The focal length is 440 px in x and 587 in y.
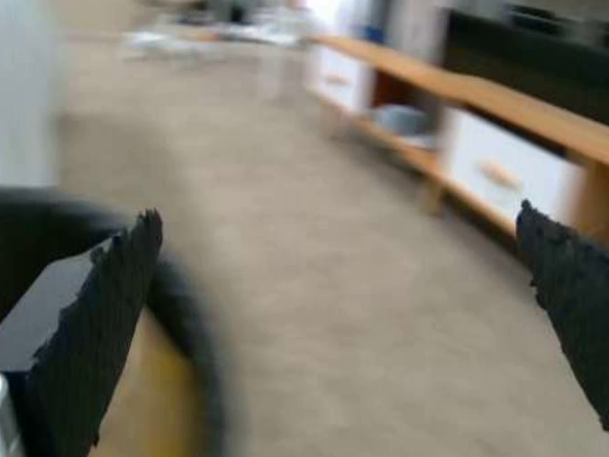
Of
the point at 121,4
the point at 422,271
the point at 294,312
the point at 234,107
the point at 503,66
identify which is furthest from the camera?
the point at 121,4

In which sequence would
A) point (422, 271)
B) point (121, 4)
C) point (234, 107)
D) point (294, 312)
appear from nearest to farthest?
point (294, 312) → point (422, 271) → point (234, 107) → point (121, 4)

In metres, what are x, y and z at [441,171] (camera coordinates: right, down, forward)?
(0.500, -0.155, 1.592)

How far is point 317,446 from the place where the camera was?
0.826 meters

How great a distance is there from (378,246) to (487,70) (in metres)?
0.771

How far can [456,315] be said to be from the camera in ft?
4.017

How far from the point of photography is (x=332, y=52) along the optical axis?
213.7 cm

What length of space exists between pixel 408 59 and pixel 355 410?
1.458m

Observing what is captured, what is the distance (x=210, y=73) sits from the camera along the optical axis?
3074mm

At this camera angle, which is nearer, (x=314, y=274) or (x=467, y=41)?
(x=314, y=274)

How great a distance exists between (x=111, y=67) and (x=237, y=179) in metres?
1.637

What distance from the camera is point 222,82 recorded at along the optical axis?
9.628 ft

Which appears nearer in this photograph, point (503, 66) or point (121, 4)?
point (503, 66)

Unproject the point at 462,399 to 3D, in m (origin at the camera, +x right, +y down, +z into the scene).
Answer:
(0.354, 0.287, 0.974)

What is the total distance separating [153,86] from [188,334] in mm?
2609

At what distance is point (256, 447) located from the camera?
0.808m

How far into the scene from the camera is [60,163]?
5.302ft

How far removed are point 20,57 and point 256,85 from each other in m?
1.961

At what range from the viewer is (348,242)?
146.5cm

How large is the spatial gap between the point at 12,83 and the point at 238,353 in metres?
0.682

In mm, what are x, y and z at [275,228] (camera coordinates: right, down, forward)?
(-97, 0, 1474)

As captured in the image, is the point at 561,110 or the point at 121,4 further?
the point at 121,4

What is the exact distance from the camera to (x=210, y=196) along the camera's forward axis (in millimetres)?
1585
